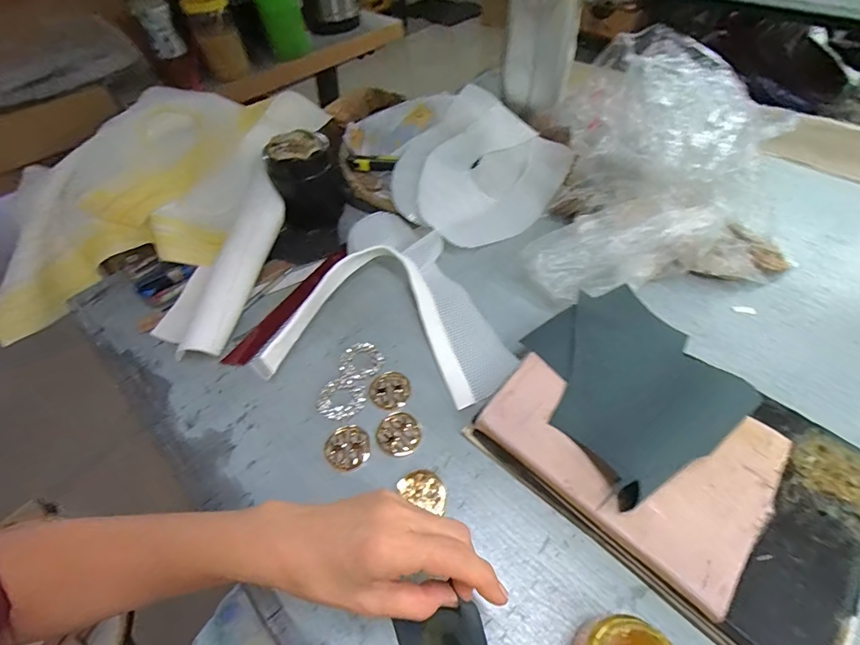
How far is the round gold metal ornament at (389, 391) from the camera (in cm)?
44.7
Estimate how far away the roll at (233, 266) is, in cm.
53.5
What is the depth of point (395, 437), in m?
0.41
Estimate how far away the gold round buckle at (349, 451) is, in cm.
40.9
